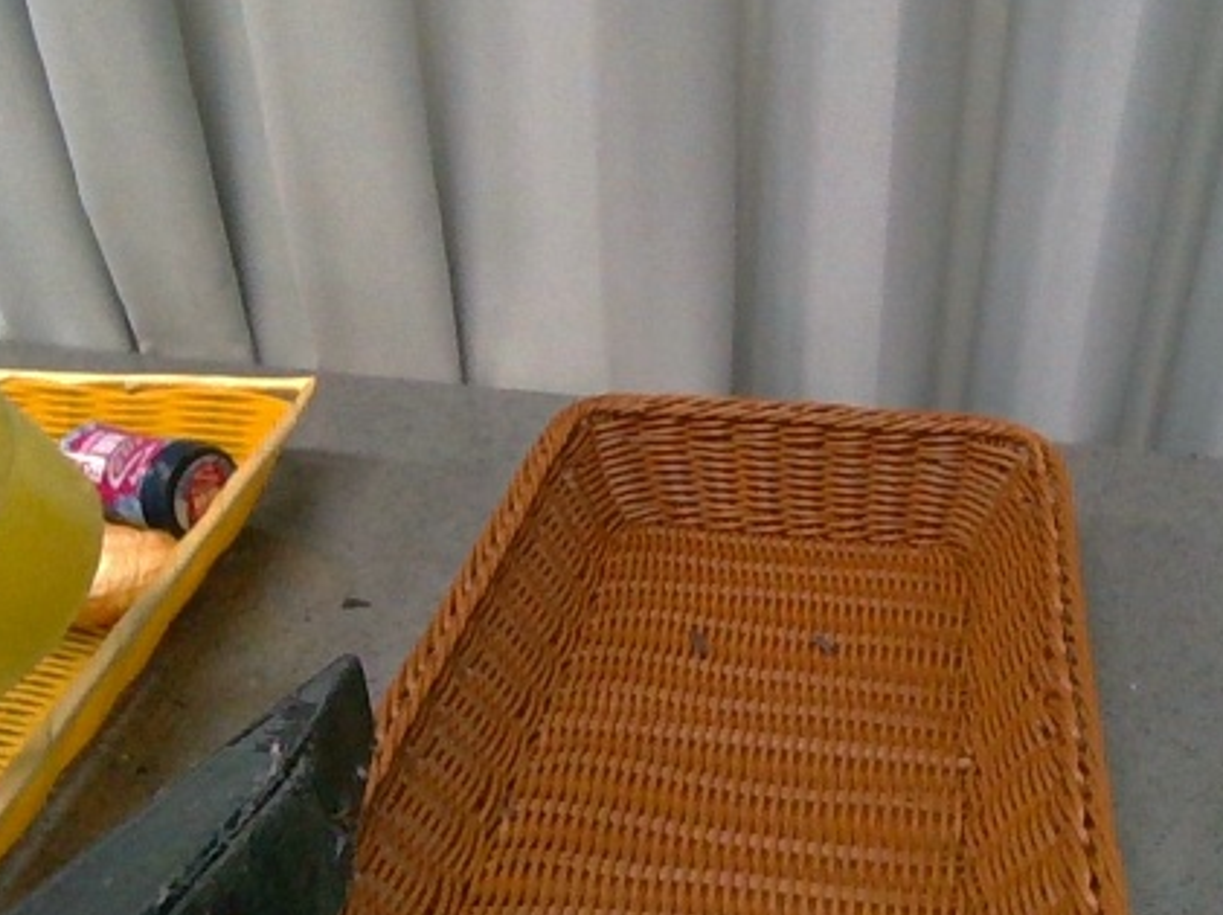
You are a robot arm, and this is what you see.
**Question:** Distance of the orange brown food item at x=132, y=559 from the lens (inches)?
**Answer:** around 20.2 inches

